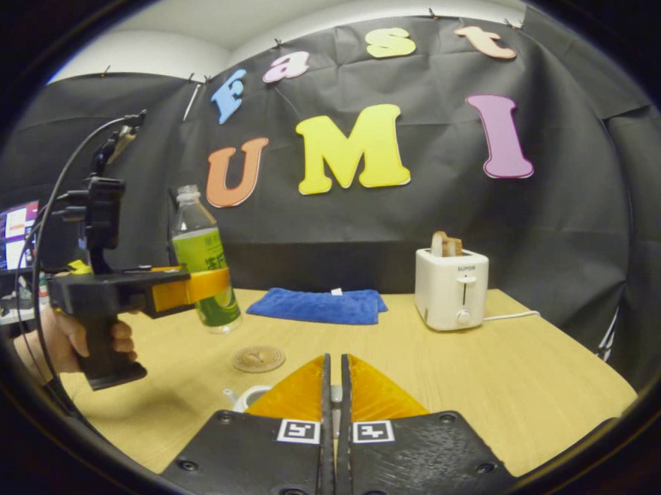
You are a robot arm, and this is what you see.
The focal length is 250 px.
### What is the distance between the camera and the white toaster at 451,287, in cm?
Approximately 41.9 cm

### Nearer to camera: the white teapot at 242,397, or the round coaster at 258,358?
The white teapot

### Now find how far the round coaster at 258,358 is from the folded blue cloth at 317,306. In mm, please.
Approximately 282 mm

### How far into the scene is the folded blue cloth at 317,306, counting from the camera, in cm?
Approximately 64.1 cm

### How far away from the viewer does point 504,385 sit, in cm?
Approximately 21.9 cm

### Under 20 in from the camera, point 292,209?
No

